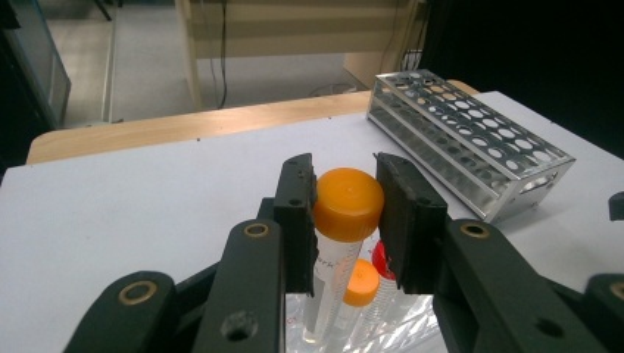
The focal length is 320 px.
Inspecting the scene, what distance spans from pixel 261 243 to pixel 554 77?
1.335m

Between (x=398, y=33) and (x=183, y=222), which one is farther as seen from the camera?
(x=398, y=33)

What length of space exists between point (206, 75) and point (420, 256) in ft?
5.877

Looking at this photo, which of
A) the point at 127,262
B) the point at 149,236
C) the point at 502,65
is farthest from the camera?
the point at 502,65

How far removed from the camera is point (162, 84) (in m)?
1.999

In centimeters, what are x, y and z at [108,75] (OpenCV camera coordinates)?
(-128.4, -63.6, 200.8)

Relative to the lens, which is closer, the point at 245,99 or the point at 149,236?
the point at 149,236

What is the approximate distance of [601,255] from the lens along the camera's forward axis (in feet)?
1.115

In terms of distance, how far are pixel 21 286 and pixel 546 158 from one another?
0.500 metres

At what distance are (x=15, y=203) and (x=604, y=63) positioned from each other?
1356 mm

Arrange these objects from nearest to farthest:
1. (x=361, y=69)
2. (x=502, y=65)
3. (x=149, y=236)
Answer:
(x=149, y=236), (x=502, y=65), (x=361, y=69)

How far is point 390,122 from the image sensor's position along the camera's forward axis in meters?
0.462

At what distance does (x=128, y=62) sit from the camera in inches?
86.35

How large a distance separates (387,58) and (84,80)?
1.824 metres

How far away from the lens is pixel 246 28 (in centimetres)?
144.1

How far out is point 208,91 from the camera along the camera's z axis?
1.796 meters

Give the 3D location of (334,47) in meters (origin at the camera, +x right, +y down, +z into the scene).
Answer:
(0.128, -0.674, 1.674)

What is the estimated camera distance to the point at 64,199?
1.042ft

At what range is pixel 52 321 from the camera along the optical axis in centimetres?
23.1

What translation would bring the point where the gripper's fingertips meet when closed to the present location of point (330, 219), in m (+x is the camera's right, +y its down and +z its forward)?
(-0.005, 0.007, -0.015)

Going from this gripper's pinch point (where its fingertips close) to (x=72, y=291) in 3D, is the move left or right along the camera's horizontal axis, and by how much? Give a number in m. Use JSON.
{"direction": "left", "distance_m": 0.198}

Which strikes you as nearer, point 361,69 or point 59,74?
point 59,74

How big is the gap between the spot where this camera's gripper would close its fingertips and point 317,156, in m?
0.307

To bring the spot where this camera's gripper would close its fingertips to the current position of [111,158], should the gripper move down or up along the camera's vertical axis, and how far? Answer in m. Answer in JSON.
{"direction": "up", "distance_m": 0.027}

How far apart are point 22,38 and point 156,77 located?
91.9 cm

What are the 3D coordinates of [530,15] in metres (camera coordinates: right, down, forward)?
(0.762, -0.556, 1.094)

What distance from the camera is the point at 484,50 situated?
50.36 inches
